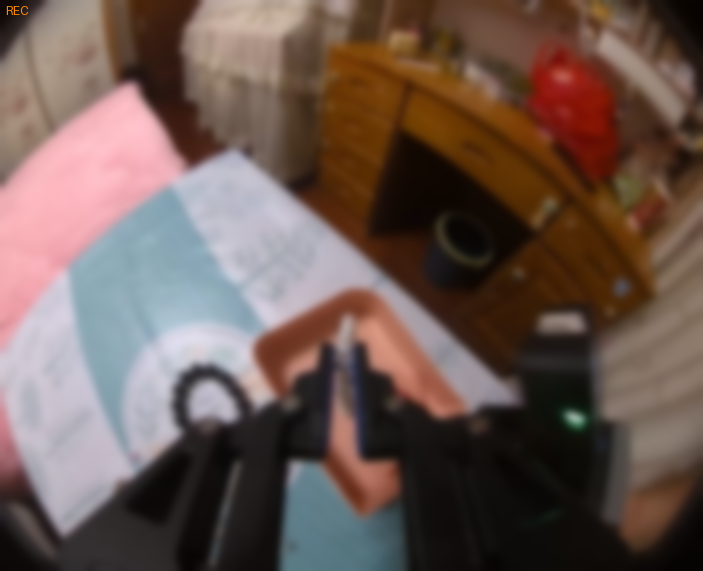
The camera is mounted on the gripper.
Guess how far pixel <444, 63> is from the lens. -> I'd say 737 millimeters.
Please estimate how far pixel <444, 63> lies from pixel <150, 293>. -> My estimate is 1137 millimeters.
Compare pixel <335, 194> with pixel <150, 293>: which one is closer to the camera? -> Pixel <150, 293>.
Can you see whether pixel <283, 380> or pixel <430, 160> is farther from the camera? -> Pixel <430, 160> is the farther one.
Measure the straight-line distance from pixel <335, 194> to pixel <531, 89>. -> Around 1008 millimeters, point to point.
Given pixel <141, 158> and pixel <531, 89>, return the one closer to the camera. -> Looks like pixel <141, 158>.
